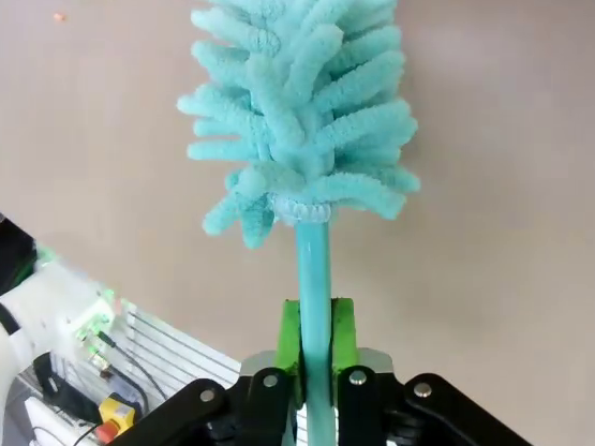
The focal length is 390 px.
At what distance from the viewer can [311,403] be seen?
118mm

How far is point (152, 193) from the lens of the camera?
336mm

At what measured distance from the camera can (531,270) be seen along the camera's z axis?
259 mm

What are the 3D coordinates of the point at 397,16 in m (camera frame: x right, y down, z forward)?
(0.067, -0.141, 0.233)

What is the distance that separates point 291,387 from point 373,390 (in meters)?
0.023

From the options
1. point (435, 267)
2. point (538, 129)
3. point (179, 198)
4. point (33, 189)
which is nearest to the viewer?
point (538, 129)

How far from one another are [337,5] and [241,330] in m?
0.319

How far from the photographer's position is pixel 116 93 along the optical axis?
316 millimetres

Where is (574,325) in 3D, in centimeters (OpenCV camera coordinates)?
(23.1, 8.7, 25.9)

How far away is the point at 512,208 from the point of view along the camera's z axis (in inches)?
9.84

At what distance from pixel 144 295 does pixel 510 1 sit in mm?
418

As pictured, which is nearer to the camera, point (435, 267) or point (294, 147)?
point (294, 147)

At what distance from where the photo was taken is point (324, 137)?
9.4cm

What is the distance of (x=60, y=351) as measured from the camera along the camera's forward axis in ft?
1.745

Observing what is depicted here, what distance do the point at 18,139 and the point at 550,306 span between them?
57.8 centimetres

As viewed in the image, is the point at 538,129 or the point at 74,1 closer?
the point at 538,129

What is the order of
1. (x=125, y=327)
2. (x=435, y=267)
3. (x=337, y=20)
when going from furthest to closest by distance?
(x=125, y=327) > (x=435, y=267) > (x=337, y=20)

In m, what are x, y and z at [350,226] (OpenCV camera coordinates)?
(0.040, 0.003, 0.292)

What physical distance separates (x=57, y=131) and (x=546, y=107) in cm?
44.8

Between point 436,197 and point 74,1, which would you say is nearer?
point 436,197

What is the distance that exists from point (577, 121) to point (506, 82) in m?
0.060

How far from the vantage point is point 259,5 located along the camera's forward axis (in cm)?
8.9

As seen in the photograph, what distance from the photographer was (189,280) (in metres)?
0.354
